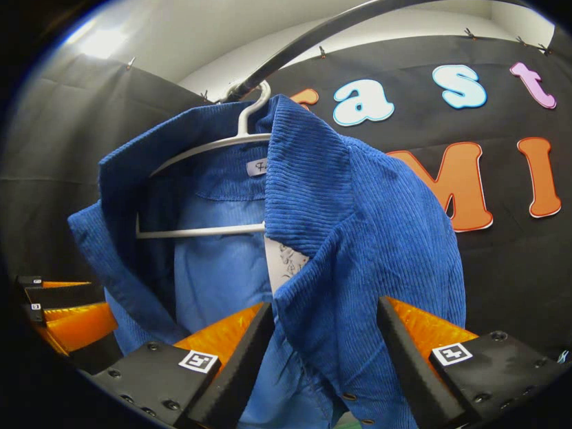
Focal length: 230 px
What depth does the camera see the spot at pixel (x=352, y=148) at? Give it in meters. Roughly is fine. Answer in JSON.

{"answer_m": 0.19}

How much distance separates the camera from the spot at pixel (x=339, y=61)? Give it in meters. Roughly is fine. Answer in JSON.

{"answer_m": 0.74}

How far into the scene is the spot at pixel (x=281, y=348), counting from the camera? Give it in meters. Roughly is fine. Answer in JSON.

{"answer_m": 0.21}

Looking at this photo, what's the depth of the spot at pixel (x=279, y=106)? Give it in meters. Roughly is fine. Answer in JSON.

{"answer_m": 0.17}

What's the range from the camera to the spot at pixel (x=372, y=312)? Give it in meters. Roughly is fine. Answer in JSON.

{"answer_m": 0.18}

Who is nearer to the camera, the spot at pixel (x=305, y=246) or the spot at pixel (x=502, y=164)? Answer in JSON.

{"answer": "spot at pixel (x=305, y=246)"}

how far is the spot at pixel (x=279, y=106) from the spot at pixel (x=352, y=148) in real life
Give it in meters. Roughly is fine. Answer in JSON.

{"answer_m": 0.08}

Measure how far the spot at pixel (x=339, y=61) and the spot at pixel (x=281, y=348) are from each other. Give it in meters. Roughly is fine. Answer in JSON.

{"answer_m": 1.10}

